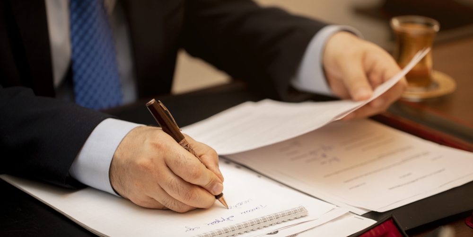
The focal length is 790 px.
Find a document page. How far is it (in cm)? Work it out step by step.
Location: (277, 119)
Edge pixels: (194, 138), (426, 52)
Apparent size = √((426 − 194)² + (138 − 52)²) = 247 px
Actual size ≈ 26.8 cm
Distance from the camera = focal length × actual size ÷ apparent size = 790 × 26.8 ÷ 247 = 85.7 cm
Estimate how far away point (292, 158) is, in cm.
81.9
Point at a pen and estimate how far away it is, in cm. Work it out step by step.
Location: (173, 132)
Edge pixels: (151, 100), (227, 207)
Apparent size = √((227 − 151)² + (207 − 100)²) = 131 px
Actual size ≈ 11.9 cm
Distance from the camera = focal length × actual size ÷ apparent size = 790 × 11.9 ÷ 131 = 71.8 cm
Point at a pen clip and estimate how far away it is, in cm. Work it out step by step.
Location: (169, 114)
Edge pixels: (158, 100), (180, 130)
Apparent size = √((180 − 158)² + (130 − 100)²) = 37 px
Actual size ≈ 3.6 cm
Distance from the camera = focal length × actual size ÷ apparent size = 790 × 3.6 ÷ 37 = 76.9 cm
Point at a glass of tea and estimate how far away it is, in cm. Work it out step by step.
Location: (412, 44)
Edge pixels: (411, 15), (420, 90)
Apparent size = √((420 − 411)² + (90 − 15)²) = 76 px
Actual size ≈ 9.6 cm
Distance from the camera = focal length × actual size ÷ apparent size = 790 × 9.6 ÷ 76 = 99.8 cm
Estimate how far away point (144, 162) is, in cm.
69.9
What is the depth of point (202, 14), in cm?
112.4
